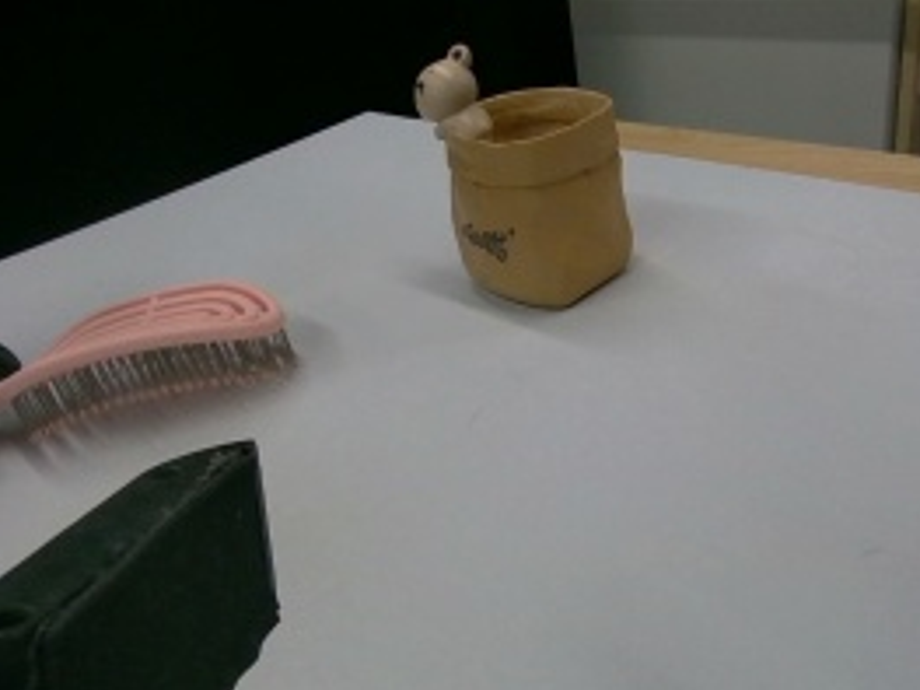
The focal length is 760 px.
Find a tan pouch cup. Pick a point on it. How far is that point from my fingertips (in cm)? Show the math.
Where the fingertips would meet: at (628, 460), depth ≈ 11.2 cm
Tan pouch cup: at (540, 194), depth ≈ 31.0 cm
Forward = object depth - fingertip depth = 31.0 - 11.2 = 19.8 cm
Right of the fingertips ≈ -2.0 cm
Down from the fingertips ≈ -9.6 cm
Straight-line distance = sqrt(forward^2 + right^2 + down^2) = sqrt(19.8^2 + (-2.0)^2 + (-9.6)^2) = 22.1 cm
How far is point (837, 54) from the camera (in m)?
1.360
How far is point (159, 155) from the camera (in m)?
1.163
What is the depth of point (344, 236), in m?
0.460
